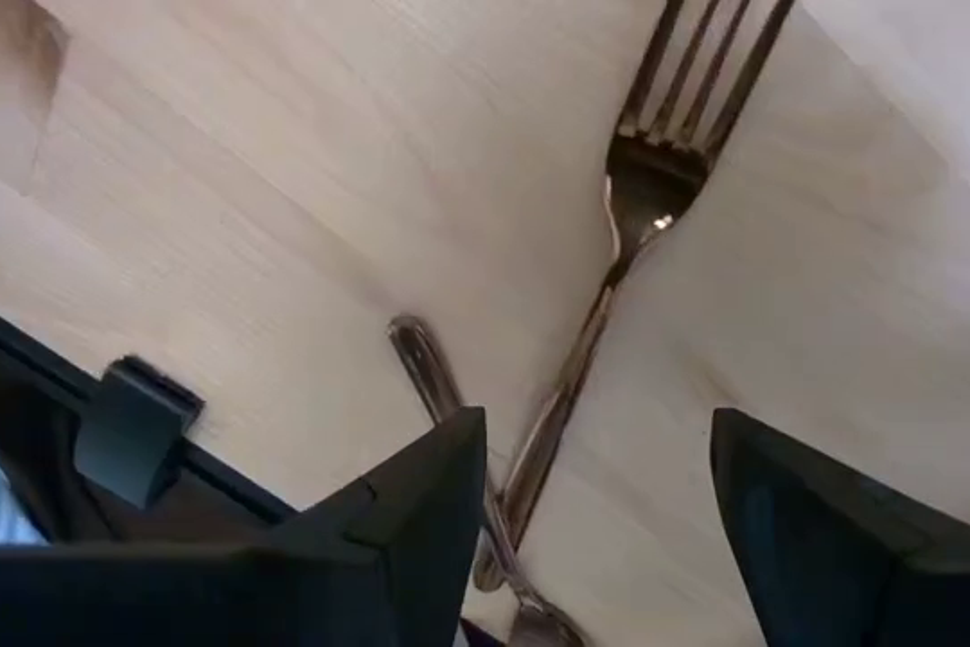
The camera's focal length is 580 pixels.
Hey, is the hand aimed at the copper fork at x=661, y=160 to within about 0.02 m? no
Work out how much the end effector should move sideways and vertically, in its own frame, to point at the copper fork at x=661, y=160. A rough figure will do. 1 cm right / 5 cm up
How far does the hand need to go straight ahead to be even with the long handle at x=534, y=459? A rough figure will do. 3 cm
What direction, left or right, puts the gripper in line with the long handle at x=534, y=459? left
